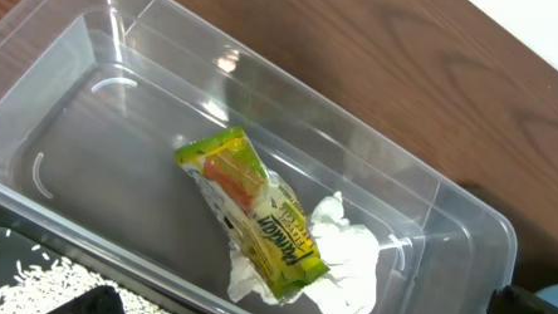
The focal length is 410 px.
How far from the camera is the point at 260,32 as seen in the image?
0.373 metres

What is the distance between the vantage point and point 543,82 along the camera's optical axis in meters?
0.477

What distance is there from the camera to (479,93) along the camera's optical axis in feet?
1.434

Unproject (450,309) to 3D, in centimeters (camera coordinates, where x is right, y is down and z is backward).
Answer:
(12.2, 10.8, -27.8)

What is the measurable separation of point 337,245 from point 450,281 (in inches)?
3.51

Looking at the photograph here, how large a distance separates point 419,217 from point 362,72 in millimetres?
152

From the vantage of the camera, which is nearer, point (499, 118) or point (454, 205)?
point (454, 205)

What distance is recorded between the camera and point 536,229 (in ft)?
1.335

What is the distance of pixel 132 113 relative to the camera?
316mm

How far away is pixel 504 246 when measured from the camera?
26.1 centimetres

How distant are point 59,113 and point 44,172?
4.3 centimetres

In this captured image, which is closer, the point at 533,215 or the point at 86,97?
the point at 86,97

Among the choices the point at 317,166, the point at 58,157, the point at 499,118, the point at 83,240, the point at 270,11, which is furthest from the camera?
the point at 499,118

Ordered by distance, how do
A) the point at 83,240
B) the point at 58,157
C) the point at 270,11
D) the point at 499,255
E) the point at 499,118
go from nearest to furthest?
the point at 83,240
the point at 499,255
the point at 58,157
the point at 270,11
the point at 499,118

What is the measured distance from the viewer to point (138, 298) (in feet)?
0.917

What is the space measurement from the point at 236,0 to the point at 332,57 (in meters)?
0.101

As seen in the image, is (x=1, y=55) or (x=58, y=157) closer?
(x=1, y=55)

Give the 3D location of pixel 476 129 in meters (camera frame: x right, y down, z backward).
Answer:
(0.211, -0.029, -0.421)

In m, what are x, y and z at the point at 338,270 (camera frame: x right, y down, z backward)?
(0.044, 0.083, -0.296)

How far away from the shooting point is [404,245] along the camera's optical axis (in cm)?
34.7

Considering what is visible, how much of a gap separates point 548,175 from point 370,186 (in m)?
0.250

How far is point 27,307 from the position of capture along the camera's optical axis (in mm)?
259

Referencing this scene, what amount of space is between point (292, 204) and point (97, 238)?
139 mm
